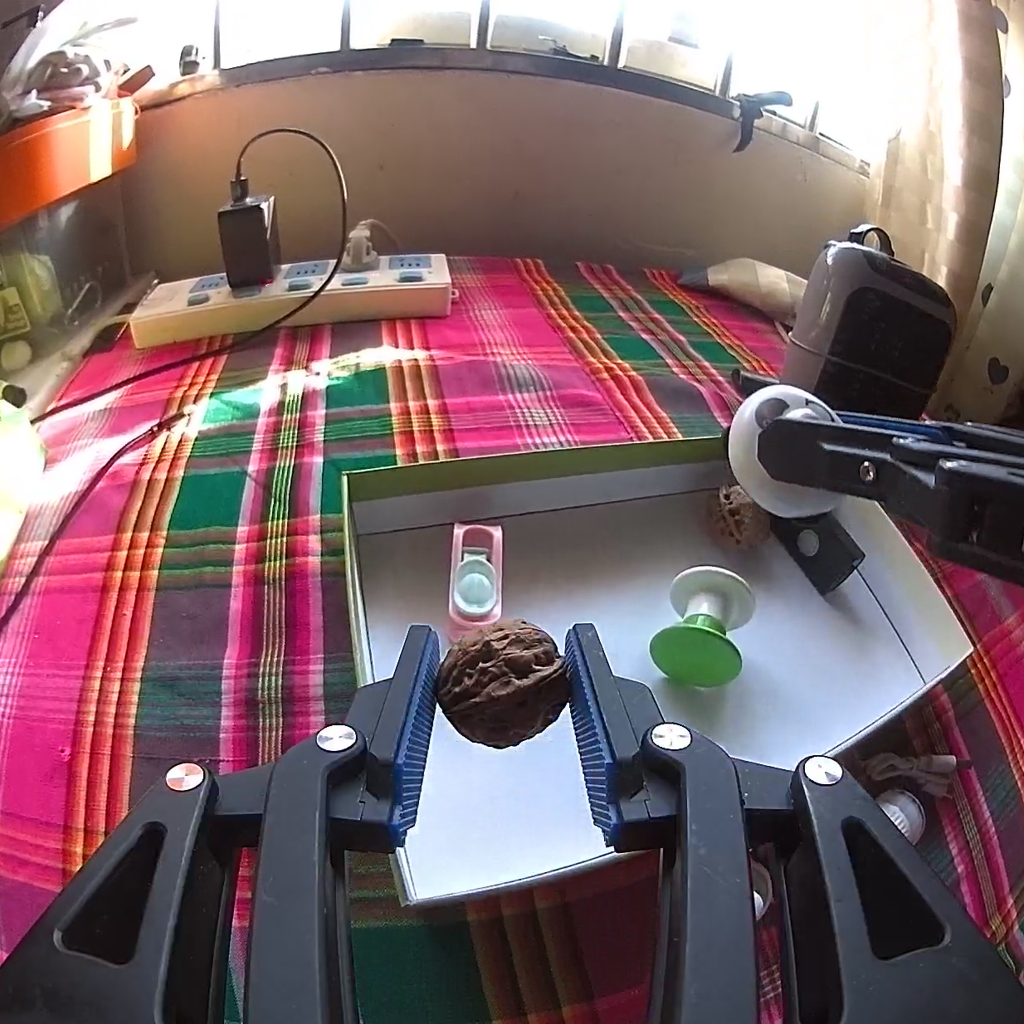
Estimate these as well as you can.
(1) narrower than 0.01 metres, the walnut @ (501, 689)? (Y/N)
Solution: N.
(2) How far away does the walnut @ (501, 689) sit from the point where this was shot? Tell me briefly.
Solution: Along the camera's viewing axis, the walnut @ (501, 689) is 0.102 metres out.
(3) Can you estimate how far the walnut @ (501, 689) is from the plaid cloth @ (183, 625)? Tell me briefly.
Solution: The segment joining the plaid cloth @ (183, 625) and the walnut @ (501, 689) has a length of 0.141 metres.
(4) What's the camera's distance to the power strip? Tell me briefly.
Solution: The range from the camera to the power strip is 0.331 metres.
